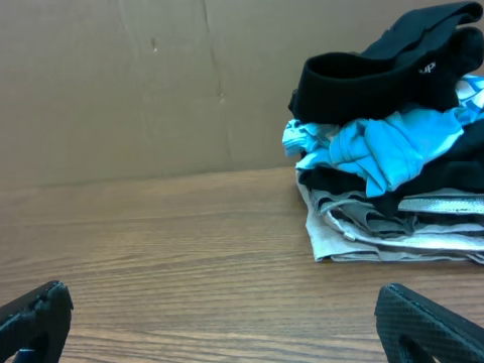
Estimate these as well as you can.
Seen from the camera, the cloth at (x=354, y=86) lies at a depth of 291 mm.
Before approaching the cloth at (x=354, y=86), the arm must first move 116 mm right and 27 mm up.
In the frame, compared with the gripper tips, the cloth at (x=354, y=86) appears higher.
